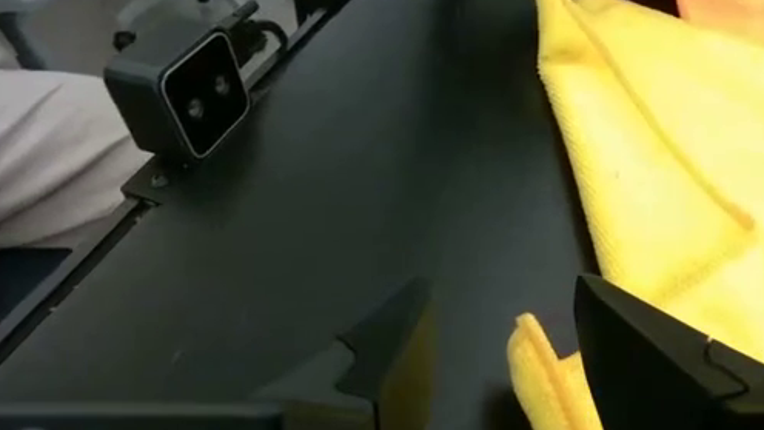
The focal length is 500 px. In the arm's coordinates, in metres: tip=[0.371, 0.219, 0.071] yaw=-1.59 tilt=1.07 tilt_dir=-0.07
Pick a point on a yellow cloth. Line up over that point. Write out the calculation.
Yellow cloth: at (760, 159)
Spot straight below the gripper: (468, 417)
Error right in the picture ≈ 0.158 m
Error up in the picture ≈ 0.137 m
Picture right, in the arm's axes = (cos(yaw), sin(yaw)) = (cos(-1.59), sin(-1.59)) = (-0.019, -1.000)
Picture up, in the arm's axes = (-sin(yaw), cos(yaw)) = (1.000, -0.019)
Move = error right × picture right + error up × picture up = 0.158 × (-0.019, -1.000) + 0.137 × (1.000, -0.019) = (0.134, -0.161) m
Goal = tip + move = (0.371, 0.219) + (0.134, -0.161) = (0.505, 0.058) m
Distance to move = √(0.134² + (-0.161)²) = 0.209 m
Lined up already (within 0.02 m)? 0.209 ≥ 0.02, so no
